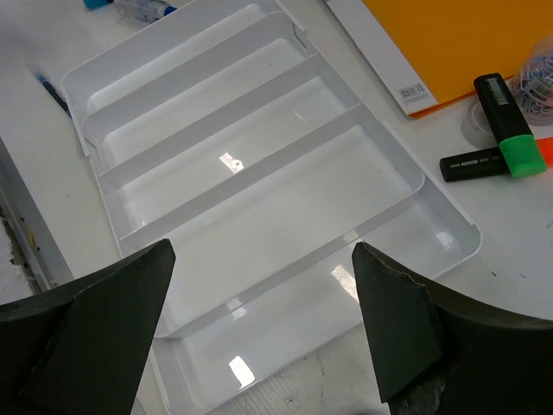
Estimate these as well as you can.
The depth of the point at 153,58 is 17.3 inches.
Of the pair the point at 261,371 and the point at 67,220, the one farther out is the point at 67,220.
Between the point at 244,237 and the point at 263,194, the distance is 1.9 inches.
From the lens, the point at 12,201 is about 16.1 inches away.
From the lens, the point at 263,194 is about 13.3 inches away.
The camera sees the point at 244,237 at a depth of 12.8 inches.
